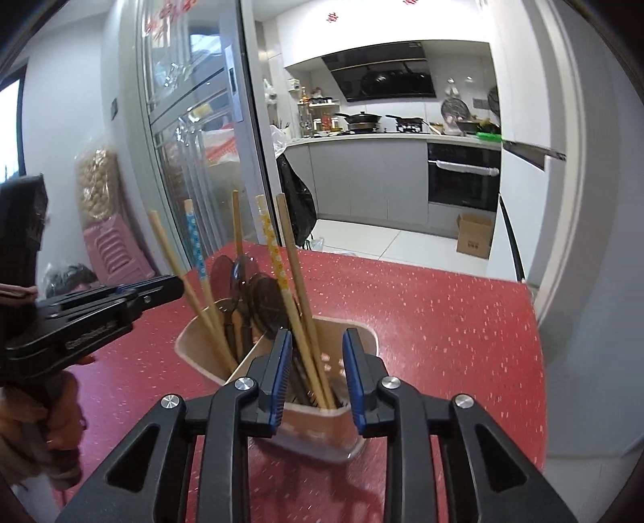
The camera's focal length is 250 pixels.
| farther from camera (the point at (421, 124) vs the point at (285, 464)) | The point at (421, 124). |
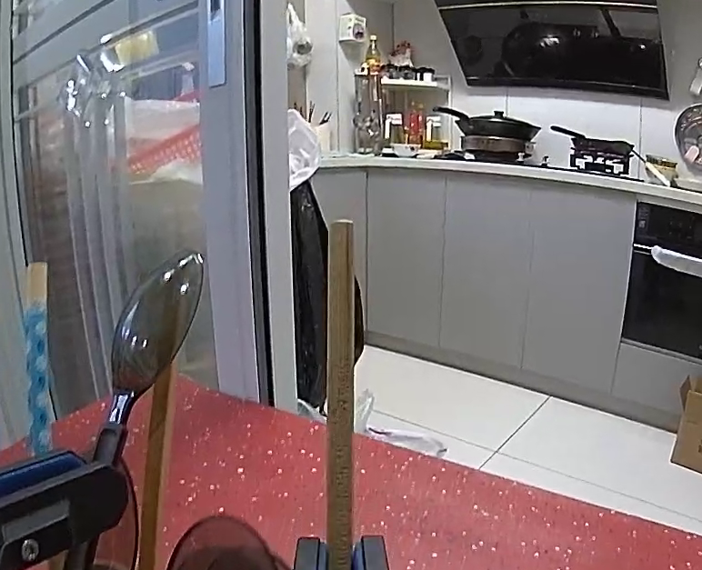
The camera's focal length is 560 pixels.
| farther from camera (the point at (445, 54) vs the point at (519, 425)) | The point at (445, 54). |
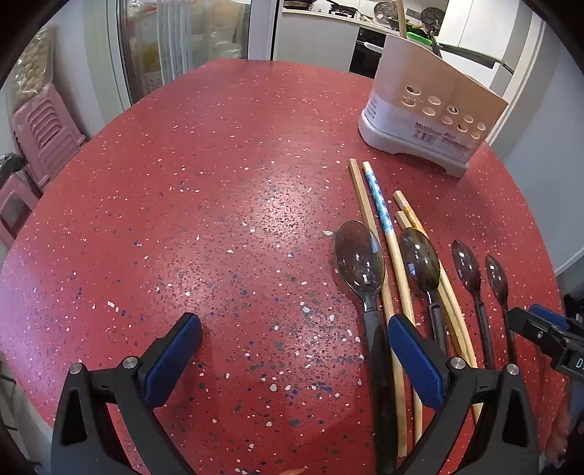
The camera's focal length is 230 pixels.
| farther from camera (the point at (244, 427) vs the point at (269, 117)) | The point at (269, 117). |
